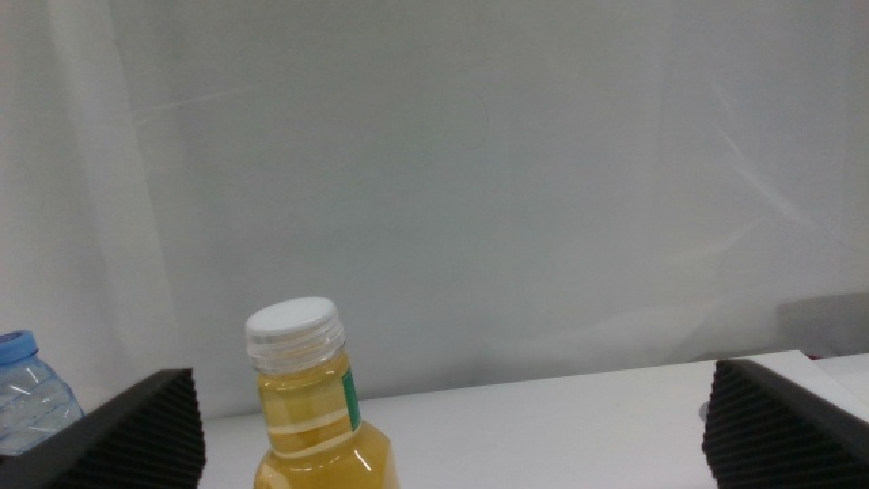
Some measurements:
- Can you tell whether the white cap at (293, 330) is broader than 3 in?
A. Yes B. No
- B
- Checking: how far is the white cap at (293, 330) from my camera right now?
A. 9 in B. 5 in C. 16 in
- A
